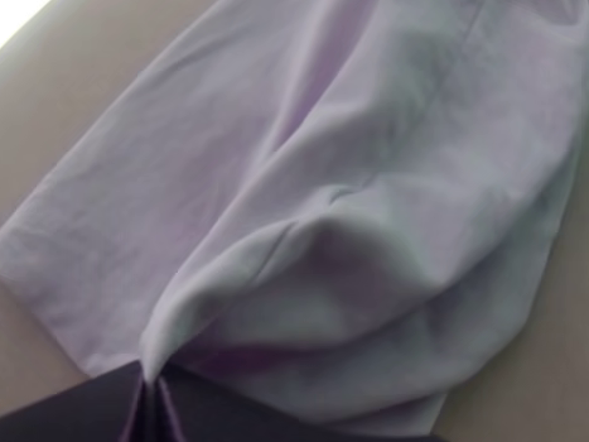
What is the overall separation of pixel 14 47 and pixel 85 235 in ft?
0.599

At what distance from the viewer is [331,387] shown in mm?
140

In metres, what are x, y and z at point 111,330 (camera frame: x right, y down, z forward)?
(-0.077, 0.047, 0.171)

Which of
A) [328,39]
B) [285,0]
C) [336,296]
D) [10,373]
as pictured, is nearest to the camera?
[336,296]

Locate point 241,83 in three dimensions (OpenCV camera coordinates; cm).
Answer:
(-2.5, -7.3, 22.4)

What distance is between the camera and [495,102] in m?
0.183

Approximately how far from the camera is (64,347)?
16.7cm

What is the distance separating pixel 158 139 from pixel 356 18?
4.95 inches

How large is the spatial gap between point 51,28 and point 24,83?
0.055 m

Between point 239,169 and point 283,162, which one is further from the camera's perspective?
point 239,169

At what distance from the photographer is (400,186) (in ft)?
0.531

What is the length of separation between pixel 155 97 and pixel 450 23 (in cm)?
16.3

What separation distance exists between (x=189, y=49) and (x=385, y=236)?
0.540 ft

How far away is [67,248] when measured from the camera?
0.184 m

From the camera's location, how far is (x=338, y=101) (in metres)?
0.170

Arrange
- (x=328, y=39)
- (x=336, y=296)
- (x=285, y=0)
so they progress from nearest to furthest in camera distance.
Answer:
1. (x=336, y=296)
2. (x=328, y=39)
3. (x=285, y=0)

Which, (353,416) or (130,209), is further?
(130,209)

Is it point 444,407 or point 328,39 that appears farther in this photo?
point 328,39

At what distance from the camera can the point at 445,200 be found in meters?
0.158

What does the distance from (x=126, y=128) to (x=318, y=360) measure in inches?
5.98

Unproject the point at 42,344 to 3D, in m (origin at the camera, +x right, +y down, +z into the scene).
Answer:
(-0.113, 0.057, 0.169)

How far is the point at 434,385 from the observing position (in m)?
0.147

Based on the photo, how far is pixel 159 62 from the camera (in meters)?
0.228
